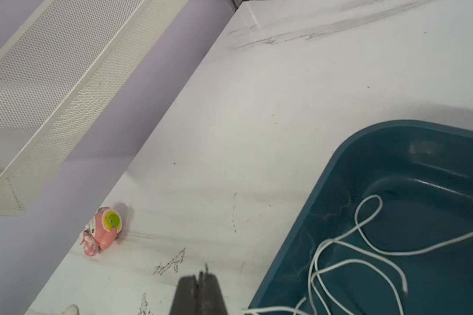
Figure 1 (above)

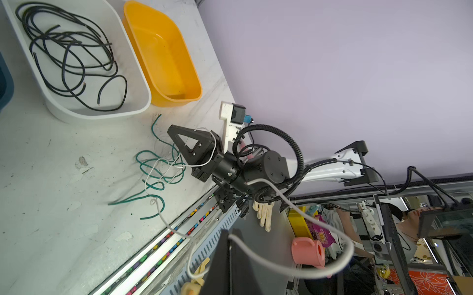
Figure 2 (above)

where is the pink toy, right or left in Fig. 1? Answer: left
